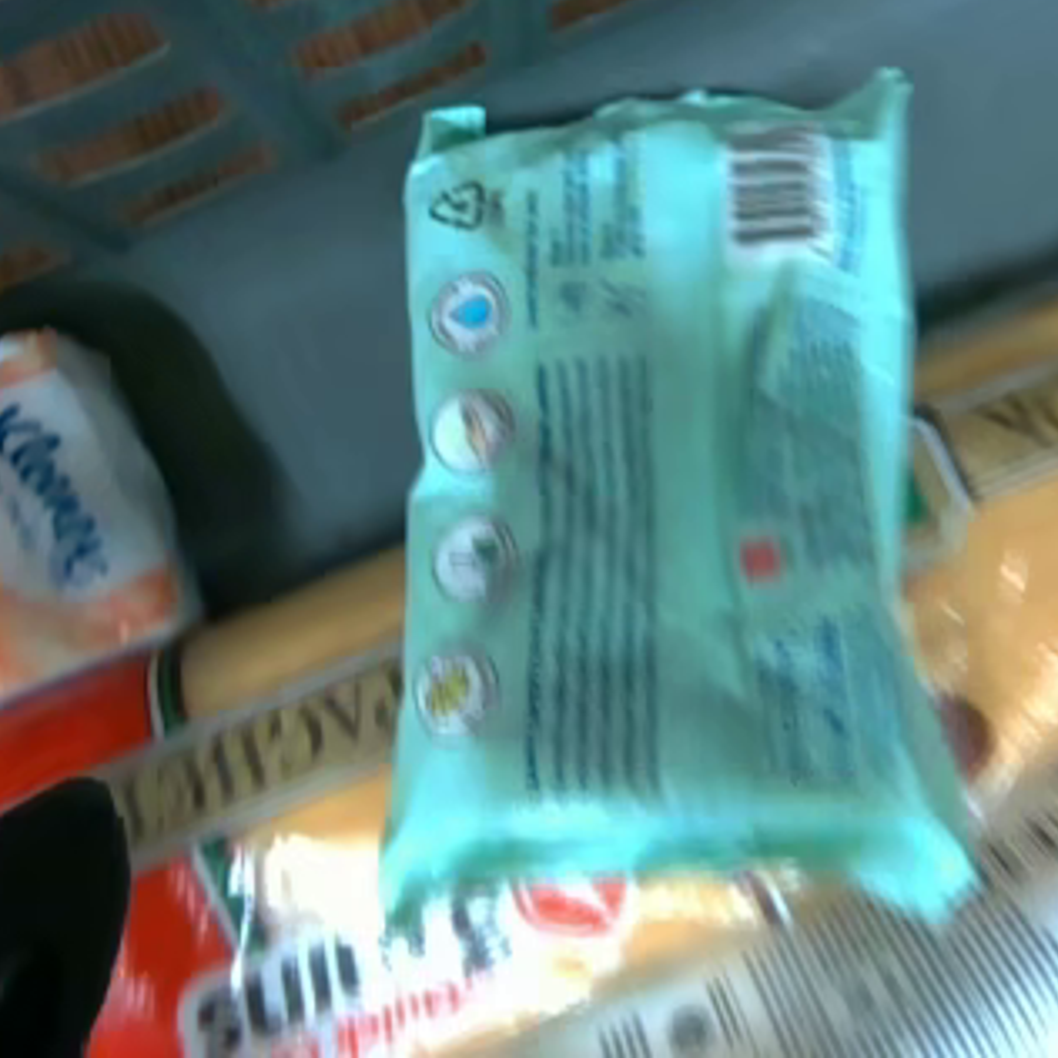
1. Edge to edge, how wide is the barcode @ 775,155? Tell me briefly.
About 0.6 inches.
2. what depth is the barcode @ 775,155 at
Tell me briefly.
6.4 inches from the camera.
